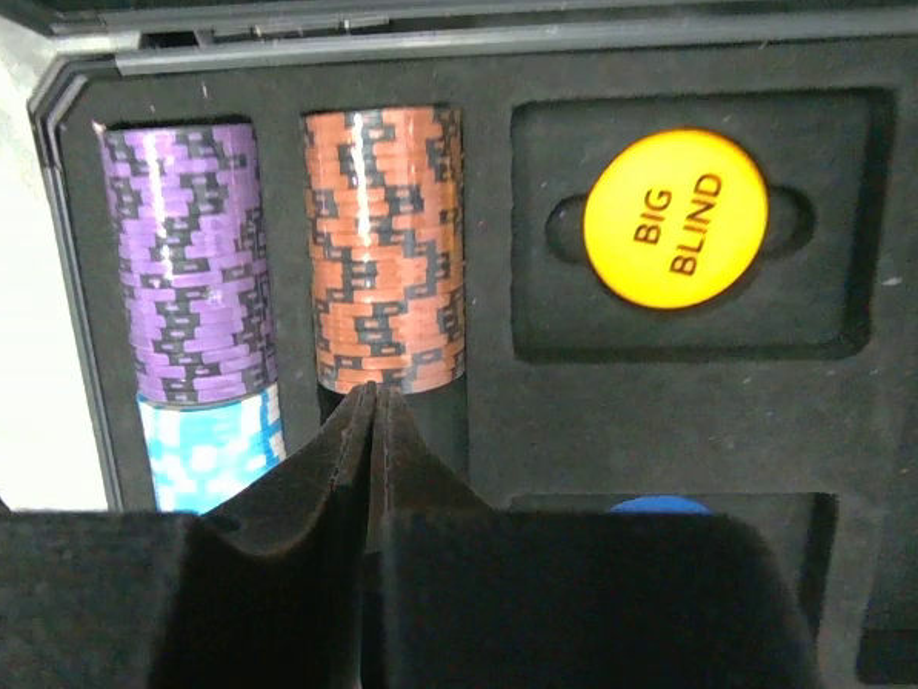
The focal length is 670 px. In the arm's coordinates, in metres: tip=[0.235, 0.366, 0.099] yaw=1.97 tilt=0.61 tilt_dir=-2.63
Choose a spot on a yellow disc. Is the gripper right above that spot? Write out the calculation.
Yellow disc: at (675, 213)
Where the gripper would land: (382, 377)
Offset right in the picture ≈ 0.076 m
Offset up in the picture ≈ 0.037 m
Picture right, in the arm's axes = (cos(yaw), sin(yaw)) = (cos(1.97), sin(1.97)) = (-0.389, 0.921)
Picture up, in the arm's axes = (-sin(yaw), cos(yaw)) = (-0.921, -0.389)
Move = offset right × picture right + offset up × picture up = 0.076 × (-0.389, 0.921) + 0.037 × (-0.921, -0.389) = (-0.064, 0.056) m
Goal = tip + move = (0.235, 0.366) + (-0.064, 0.056) = (0.171, 0.422) m
Length of the move = √((-0.064)² + 0.056²) = 0.085 m
Lined up (within 0.02 m)? 0.085 ≥ 0.02, so no
